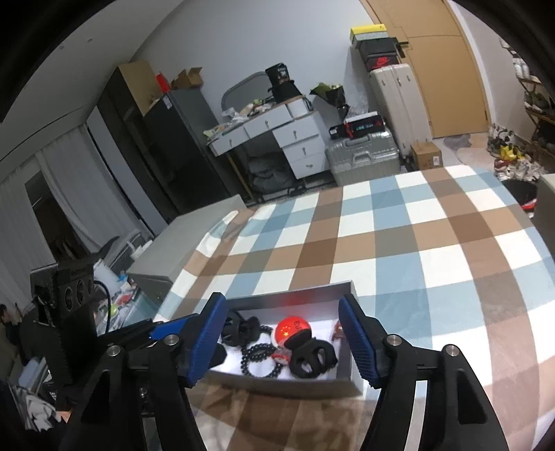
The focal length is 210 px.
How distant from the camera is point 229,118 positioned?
5.521ft

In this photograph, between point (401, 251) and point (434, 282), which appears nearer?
point (434, 282)

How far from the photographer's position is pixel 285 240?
0.422m

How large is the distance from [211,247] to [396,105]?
56.14 inches

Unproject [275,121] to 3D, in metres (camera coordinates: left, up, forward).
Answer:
(0.056, 0.902, 1.438)

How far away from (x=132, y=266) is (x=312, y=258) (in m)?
0.694

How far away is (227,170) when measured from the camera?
1.988 m

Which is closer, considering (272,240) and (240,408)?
(240,408)

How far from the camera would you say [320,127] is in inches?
59.24

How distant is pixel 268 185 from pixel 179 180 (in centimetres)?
102.6

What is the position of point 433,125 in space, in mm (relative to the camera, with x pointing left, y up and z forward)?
(-1401, 1071, 1408)

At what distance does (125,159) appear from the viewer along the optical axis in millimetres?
2121

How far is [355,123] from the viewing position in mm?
1118

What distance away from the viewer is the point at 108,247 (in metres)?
1.577

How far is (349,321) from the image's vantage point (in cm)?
9.5

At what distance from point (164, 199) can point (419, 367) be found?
2.909 m

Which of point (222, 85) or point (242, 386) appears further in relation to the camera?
point (222, 85)
